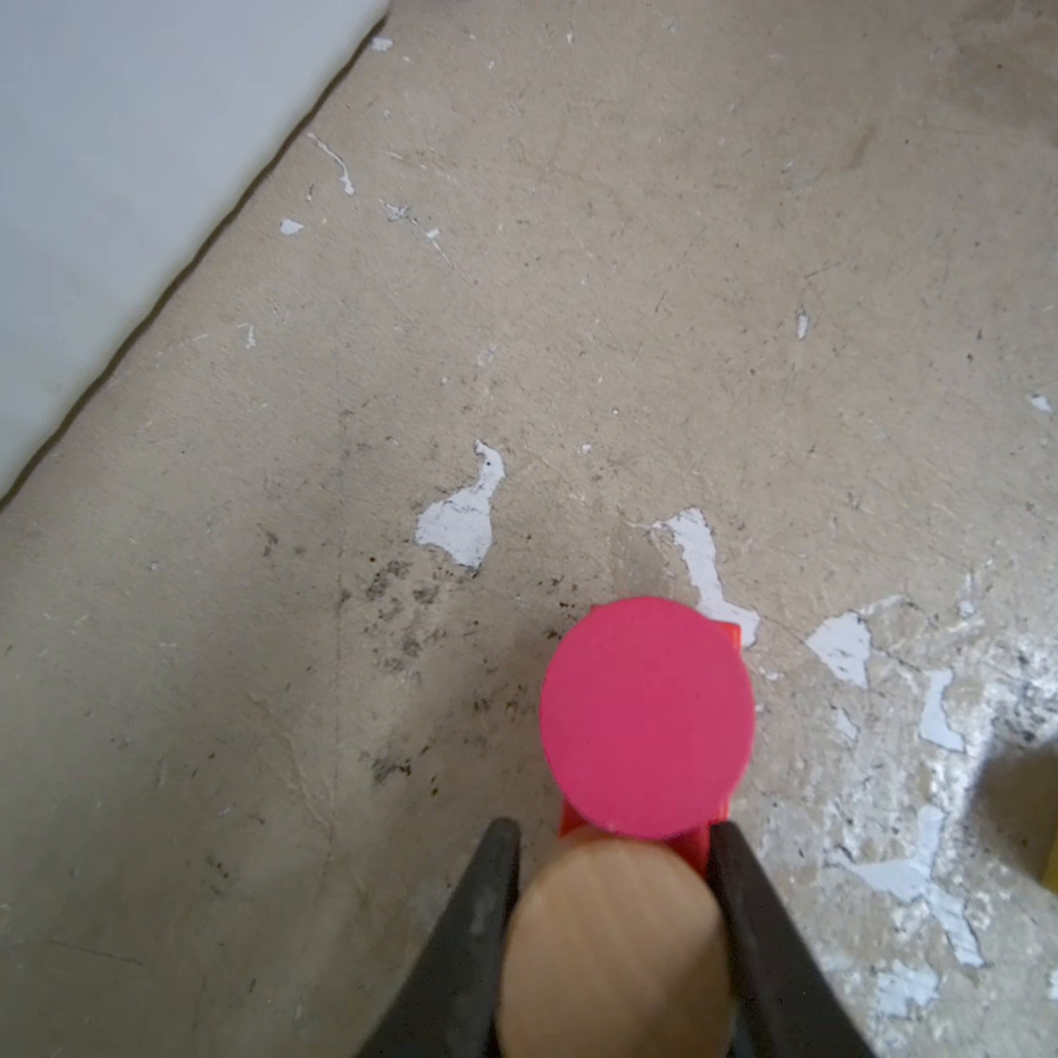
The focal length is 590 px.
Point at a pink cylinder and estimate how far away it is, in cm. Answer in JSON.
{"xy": [647, 717], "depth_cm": 7.9}
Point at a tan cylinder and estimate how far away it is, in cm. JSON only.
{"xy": [612, 953], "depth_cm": 7.3}
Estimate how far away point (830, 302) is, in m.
0.159
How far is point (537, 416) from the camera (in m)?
0.160
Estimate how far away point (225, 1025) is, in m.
0.131
